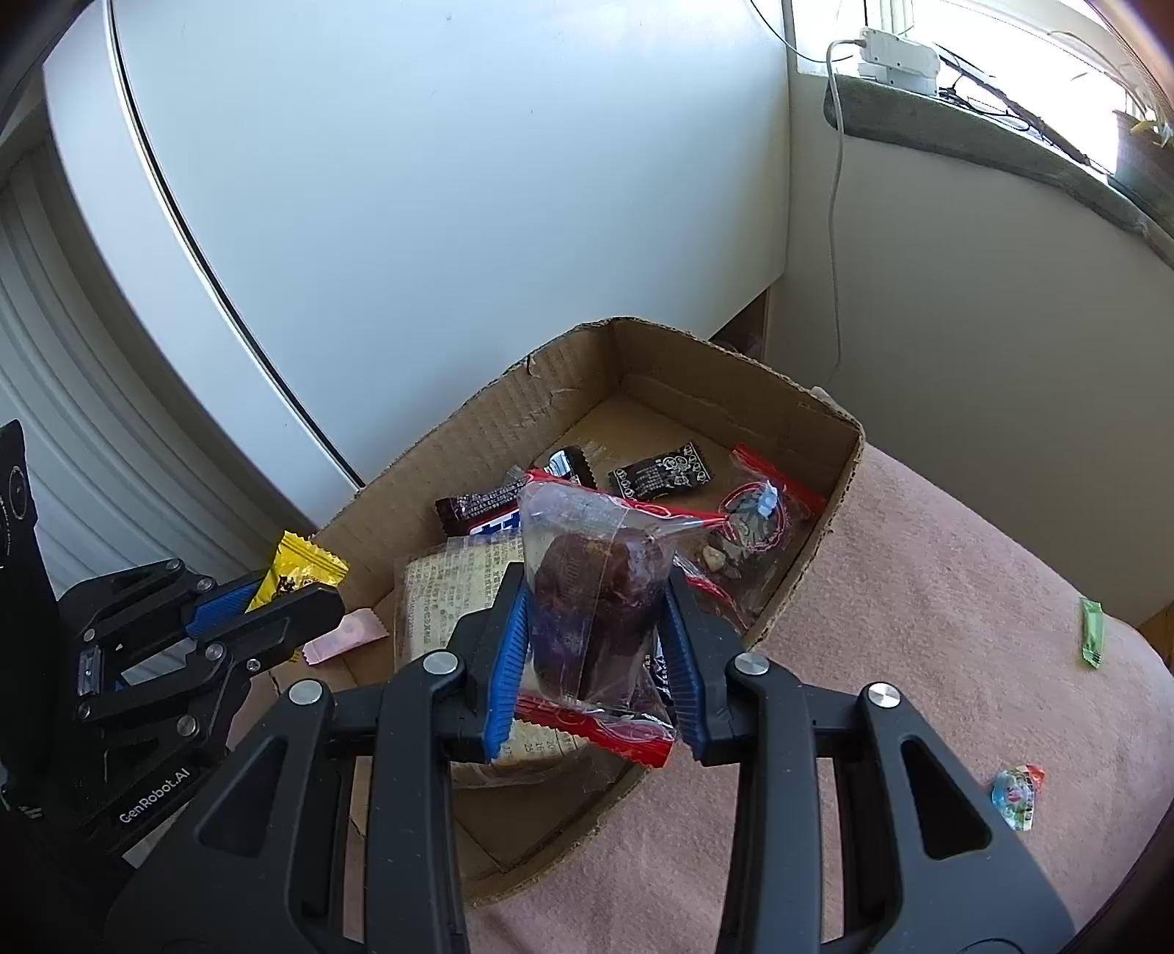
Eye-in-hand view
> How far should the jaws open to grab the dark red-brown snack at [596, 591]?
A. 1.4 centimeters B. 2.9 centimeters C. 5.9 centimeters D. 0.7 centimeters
B.
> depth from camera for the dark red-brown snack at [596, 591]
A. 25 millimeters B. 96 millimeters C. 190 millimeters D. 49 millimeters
B.
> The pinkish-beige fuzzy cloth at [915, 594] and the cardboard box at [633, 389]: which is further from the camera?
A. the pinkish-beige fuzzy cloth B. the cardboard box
B.
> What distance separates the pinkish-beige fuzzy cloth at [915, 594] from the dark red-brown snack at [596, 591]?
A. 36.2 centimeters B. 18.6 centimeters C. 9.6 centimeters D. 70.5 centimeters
B.
